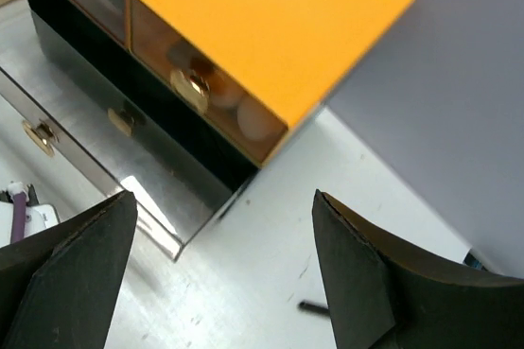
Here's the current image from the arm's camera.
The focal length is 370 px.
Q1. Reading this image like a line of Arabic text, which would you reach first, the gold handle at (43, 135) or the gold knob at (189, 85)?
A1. the gold knob

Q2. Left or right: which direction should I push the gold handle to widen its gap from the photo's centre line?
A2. left

